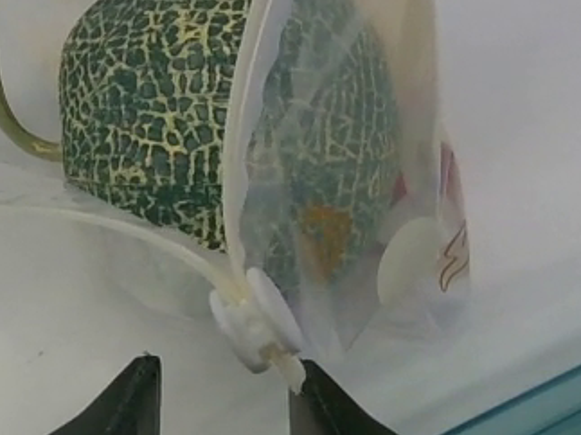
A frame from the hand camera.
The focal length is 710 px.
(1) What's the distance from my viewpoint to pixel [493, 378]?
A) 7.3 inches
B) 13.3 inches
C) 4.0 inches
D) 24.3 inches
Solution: B
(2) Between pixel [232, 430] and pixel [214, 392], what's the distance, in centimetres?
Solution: 1.8 centimetres
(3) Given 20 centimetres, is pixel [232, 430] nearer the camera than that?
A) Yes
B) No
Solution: B
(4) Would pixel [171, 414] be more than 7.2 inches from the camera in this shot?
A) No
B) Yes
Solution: B
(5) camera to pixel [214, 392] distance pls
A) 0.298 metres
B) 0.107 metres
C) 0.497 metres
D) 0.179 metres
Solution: A
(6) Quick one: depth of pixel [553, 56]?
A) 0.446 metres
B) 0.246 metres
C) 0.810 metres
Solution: A
